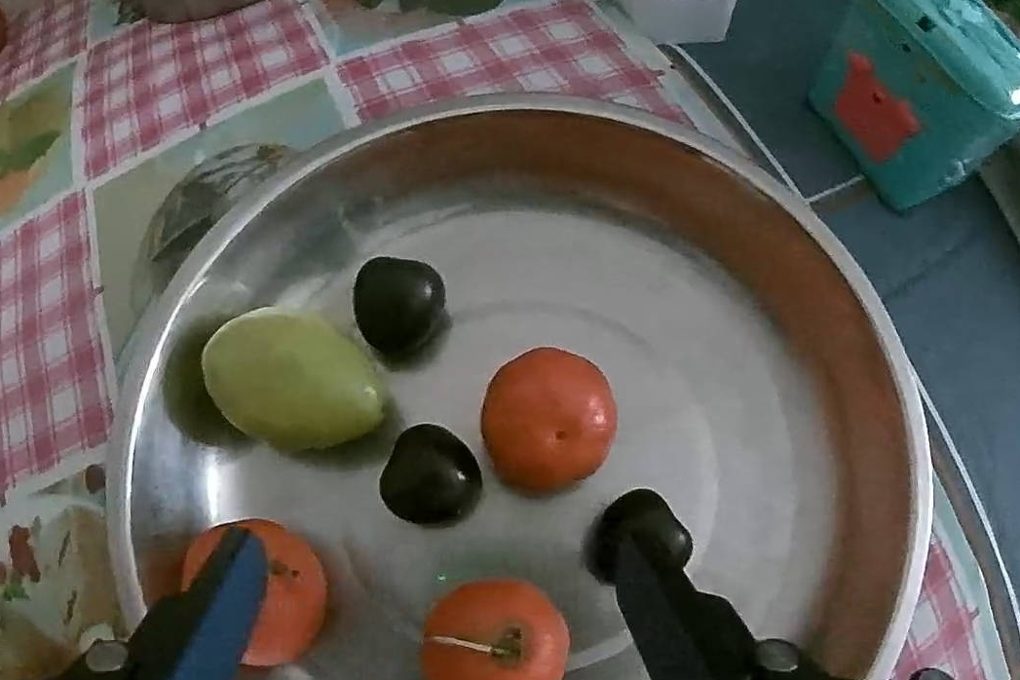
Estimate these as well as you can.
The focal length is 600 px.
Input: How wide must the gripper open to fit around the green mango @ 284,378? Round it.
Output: To grasp the green mango @ 284,378, the gripper must open about 4 centimeters.
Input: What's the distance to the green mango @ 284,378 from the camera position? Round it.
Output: The green mango @ 284,378 is at a depth of 16 centimeters.
